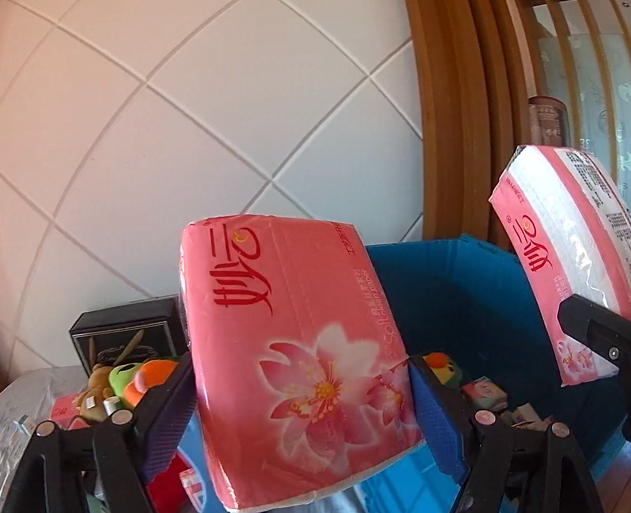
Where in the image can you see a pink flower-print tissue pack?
[297, 352]

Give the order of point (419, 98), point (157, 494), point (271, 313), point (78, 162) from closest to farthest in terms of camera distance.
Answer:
1. point (271, 313)
2. point (157, 494)
3. point (78, 162)
4. point (419, 98)

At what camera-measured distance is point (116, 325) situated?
0.53 metres

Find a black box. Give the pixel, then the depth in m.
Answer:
[125, 333], 0.541 m

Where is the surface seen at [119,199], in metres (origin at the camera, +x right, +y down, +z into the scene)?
(-0.465, -0.146, 0.586)

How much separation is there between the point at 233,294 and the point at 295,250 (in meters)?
0.03

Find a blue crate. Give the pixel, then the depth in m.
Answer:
(460, 299), 0.646 m

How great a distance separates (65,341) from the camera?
1.954 ft

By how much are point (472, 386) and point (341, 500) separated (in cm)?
34.2

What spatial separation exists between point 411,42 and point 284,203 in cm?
67.4

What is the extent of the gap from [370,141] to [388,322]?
2.462ft

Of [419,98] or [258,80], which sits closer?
[258,80]

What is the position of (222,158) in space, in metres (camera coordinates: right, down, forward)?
(-0.218, -0.237, 0.652)

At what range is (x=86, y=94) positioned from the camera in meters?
0.48

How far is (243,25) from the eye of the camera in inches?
22.40

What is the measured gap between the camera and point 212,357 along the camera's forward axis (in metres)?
0.08

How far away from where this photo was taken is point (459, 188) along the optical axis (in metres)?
0.78

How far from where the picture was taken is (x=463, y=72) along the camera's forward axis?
661 millimetres

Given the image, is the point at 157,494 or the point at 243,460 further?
the point at 157,494

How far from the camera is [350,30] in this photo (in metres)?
0.66
